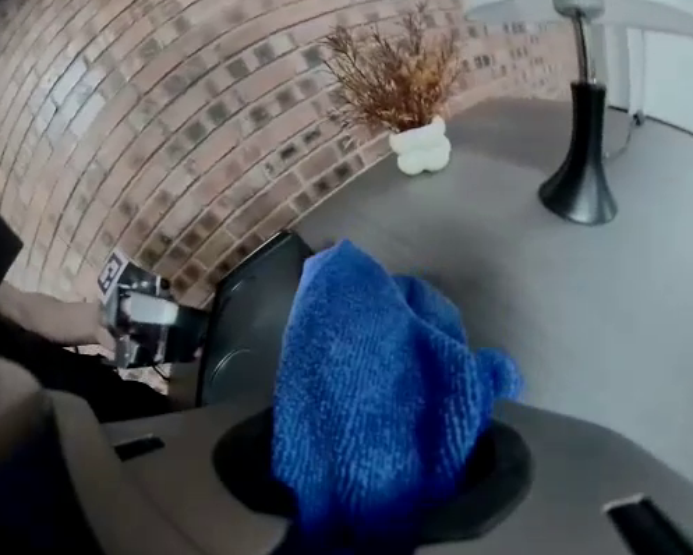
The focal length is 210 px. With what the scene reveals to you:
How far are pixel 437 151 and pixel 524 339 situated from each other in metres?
0.304

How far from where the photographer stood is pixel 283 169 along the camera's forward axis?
503mm

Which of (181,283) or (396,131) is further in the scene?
(181,283)

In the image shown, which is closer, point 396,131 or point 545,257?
point 545,257

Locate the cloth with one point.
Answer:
(374, 370)

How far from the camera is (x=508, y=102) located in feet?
1.281

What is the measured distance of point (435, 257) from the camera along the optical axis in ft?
0.719

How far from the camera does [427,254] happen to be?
228 millimetres

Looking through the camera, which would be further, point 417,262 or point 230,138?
point 230,138

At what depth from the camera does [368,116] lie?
292mm

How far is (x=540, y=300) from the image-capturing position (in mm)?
132

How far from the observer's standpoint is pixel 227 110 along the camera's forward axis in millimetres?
378

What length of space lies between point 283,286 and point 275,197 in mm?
317

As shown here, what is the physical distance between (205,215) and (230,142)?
0.628 feet

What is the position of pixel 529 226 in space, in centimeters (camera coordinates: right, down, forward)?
(19.4, -5.5, 17.4)

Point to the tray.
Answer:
(233, 329)

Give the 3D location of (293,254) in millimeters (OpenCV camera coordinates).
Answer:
(-98, -42, 384)

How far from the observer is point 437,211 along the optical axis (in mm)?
263

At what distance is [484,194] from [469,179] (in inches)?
2.03
